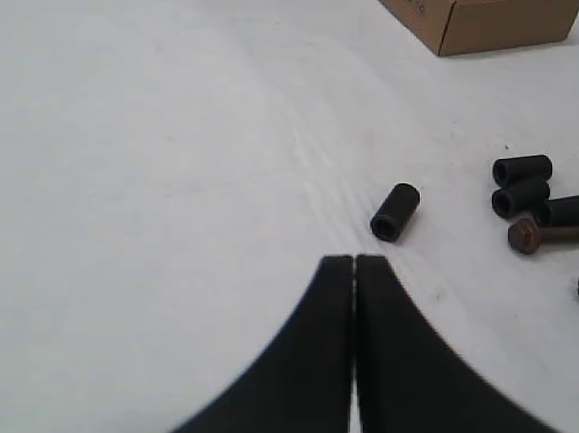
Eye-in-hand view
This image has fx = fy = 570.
[request] How much jaw opening does the smooth black cylindrical sleeve at column 398, row 208 require?
[reply] 1.6 centimetres
[request] The bolt at column 527, row 236 from the smooth black cylindrical sleeve at column 398, row 208, distance?
[reply] 7.1 centimetres
